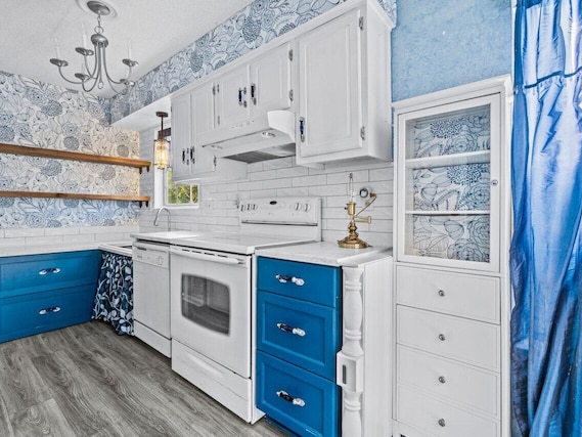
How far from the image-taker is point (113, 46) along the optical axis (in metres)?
2.96

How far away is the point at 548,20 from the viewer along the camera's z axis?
4.25 ft

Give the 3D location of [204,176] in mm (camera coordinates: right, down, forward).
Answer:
(-735, -356, 2766)

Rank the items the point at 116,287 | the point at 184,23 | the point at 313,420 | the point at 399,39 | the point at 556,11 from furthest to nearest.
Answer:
1. the point at 116,287
2. the point at 184,23
3. the point at 399,39
4. the point at 313,420
5. the point at 556,11

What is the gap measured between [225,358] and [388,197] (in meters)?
1.37

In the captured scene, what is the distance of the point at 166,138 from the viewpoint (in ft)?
13.2

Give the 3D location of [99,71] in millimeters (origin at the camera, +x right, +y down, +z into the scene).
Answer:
(-1353, -1043, 2322)

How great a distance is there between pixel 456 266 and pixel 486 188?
37 centimetres

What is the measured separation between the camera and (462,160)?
4.98ft

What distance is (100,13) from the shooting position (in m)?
2.43

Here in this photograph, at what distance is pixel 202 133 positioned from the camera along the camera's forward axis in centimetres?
270

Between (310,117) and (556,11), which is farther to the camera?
(310,117)

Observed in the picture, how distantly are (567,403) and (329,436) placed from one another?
97 centimetres

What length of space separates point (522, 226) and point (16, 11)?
3.58m

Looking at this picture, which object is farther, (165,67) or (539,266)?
(165,67)

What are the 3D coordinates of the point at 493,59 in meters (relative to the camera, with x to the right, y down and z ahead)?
(0.98, -0.77, 1.56)

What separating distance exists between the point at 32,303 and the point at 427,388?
3.50 meters

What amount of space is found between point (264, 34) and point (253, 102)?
19.9 inches

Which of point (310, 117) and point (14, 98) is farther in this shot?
point (14, 98)

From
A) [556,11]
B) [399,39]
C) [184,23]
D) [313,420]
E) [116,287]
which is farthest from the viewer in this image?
[116,287]

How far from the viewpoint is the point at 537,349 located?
1.30 meters

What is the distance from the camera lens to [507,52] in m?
1.51

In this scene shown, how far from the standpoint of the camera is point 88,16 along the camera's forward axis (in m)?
2.53
